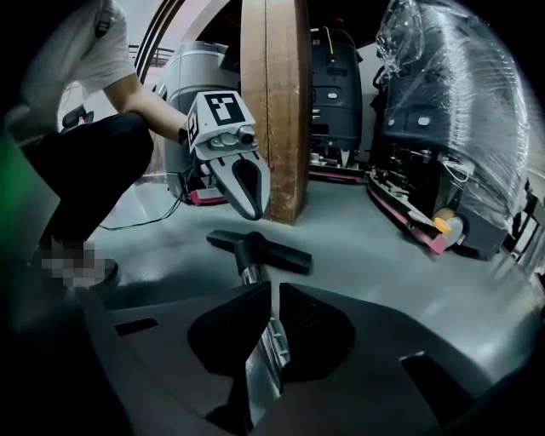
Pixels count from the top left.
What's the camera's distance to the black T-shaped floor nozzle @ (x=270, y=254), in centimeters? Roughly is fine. 26 centimeters
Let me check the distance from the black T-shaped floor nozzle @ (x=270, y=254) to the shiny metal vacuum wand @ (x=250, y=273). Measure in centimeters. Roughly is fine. 6 centimeters
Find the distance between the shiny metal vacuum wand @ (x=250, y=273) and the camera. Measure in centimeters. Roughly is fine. 21 centimeters
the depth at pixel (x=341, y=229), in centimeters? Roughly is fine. 37 centimeters
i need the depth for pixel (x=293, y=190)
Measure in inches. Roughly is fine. 13 inches
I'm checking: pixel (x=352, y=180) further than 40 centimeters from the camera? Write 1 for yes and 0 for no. 1
